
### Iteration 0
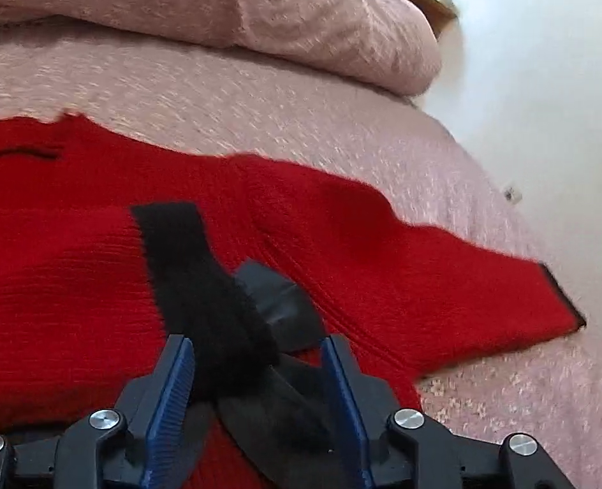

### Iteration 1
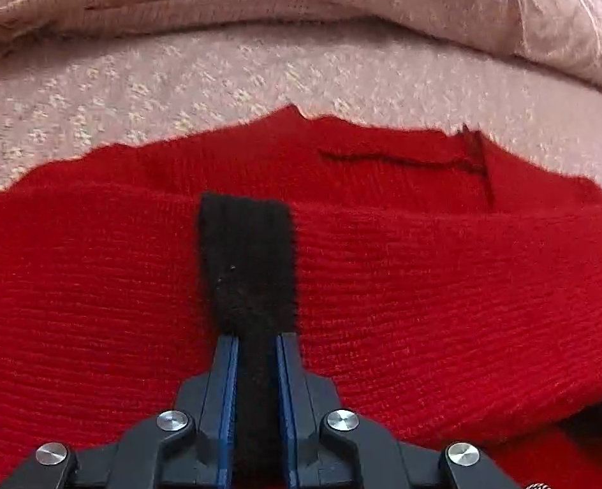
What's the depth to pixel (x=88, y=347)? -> 0.113 m
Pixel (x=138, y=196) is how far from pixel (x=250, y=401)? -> 0.093 m
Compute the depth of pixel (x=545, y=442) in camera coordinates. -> 0.135 m
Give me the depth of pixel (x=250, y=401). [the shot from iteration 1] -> 0.105 m
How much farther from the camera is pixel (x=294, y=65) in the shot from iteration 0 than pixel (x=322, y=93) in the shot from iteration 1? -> 0.244 m
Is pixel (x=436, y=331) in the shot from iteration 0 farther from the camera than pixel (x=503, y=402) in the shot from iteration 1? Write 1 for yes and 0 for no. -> 1
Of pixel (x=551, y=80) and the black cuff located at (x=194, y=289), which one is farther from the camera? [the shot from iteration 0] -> Pixel (x=551, y=80)
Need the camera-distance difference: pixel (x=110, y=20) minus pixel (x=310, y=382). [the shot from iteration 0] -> 0.149 m
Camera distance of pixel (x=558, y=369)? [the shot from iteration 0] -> 0.319 m
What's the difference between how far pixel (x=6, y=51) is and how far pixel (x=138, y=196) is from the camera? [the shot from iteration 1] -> 0.089 m
